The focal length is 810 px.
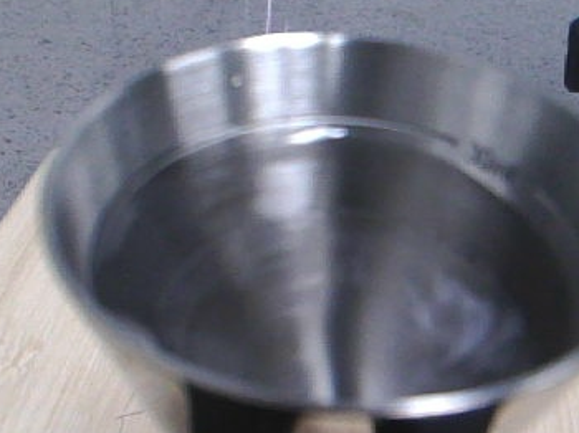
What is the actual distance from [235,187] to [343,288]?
19 millimetres

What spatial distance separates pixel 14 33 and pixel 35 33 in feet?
0.036

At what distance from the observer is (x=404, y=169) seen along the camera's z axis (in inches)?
3.80

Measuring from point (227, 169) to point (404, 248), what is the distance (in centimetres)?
2.3

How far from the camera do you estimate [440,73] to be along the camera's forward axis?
91 mm

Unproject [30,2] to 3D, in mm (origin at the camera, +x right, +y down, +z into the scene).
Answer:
(-149, -123, 483)

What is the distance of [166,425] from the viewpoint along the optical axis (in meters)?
0.067

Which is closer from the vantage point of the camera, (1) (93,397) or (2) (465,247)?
(2) (465,247)

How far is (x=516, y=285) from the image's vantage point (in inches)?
3.61

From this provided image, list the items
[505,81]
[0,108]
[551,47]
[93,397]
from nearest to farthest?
[505,81], [93,397], [0,108], [551,47]

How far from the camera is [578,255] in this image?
0.274ft

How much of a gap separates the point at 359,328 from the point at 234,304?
0.016 m

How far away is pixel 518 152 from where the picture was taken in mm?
90

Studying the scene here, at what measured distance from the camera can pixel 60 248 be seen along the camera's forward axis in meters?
0.070

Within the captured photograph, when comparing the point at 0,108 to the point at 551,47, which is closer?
the point at 0,108

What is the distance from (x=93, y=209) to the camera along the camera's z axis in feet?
0.263

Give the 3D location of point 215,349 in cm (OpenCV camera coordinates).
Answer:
(-0.9, 1.6, 9.8)

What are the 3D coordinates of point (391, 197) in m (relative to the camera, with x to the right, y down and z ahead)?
(0.012, -0.002, 0.098)

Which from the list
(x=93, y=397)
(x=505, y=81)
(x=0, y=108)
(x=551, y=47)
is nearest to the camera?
(x=505, y=81)

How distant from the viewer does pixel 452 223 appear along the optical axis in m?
0.096

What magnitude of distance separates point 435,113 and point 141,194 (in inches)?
1.36

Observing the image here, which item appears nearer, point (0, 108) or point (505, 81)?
point (505, 81)

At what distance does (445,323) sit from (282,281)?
0.067 feet
